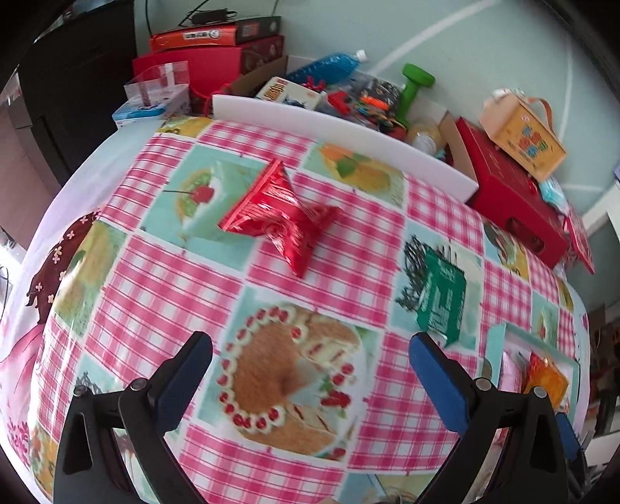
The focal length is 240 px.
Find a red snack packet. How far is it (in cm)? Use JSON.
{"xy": [279, 217], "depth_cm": 16.4}
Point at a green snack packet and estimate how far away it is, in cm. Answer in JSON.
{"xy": [442, 299], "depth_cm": 18.6}
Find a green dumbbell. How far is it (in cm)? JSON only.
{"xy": [415, 85], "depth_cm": 36.2}
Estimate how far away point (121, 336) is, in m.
0.149
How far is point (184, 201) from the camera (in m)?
0.204
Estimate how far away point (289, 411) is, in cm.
15.3
